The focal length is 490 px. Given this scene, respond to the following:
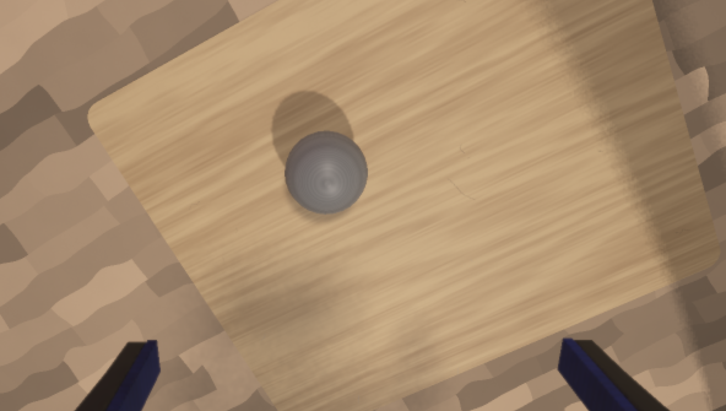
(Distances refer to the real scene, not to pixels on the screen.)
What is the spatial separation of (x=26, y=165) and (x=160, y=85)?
0.083 metres

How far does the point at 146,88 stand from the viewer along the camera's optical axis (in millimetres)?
233

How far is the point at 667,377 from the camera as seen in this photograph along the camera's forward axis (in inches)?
12.52

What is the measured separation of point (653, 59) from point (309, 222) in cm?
18.9

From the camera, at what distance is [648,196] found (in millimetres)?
279

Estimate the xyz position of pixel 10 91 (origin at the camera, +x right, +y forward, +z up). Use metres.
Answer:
(-0.173, 0.227, 0.056)

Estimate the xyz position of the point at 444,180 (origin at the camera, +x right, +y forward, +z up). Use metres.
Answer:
(0.042, 0.264, 0.013)

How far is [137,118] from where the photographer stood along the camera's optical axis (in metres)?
0.237

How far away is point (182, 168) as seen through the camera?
24.7 cm

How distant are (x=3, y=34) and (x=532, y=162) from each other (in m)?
0.269

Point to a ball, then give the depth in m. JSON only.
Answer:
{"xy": [326, 172], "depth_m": 0.215}

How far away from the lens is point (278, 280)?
10.71 inches

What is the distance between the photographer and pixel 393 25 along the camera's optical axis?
0.778ft

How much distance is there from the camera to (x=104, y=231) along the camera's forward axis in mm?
253
